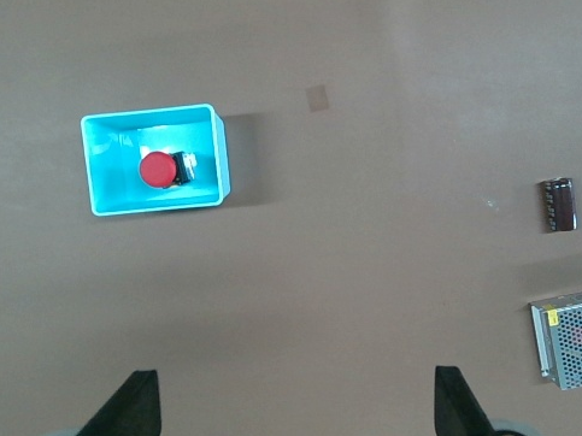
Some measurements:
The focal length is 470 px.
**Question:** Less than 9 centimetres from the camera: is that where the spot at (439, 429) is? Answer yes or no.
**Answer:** No

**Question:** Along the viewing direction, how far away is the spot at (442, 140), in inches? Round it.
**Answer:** 22 inches

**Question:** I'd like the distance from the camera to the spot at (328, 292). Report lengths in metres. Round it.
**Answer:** 0.58 metres

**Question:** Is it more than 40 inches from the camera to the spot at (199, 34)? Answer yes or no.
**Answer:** No

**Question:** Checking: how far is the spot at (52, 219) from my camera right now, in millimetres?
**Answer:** 603 millimetres

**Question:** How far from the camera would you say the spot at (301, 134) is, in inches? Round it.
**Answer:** 22 inches

